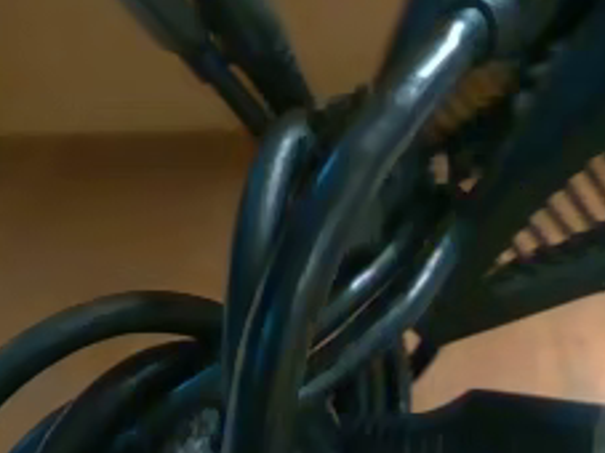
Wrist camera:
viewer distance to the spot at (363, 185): 3.7 in
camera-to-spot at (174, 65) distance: 36.3 in
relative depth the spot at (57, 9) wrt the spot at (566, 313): 10.1 in
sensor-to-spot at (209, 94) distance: 36.7 in
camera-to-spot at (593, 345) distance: 24.4 in
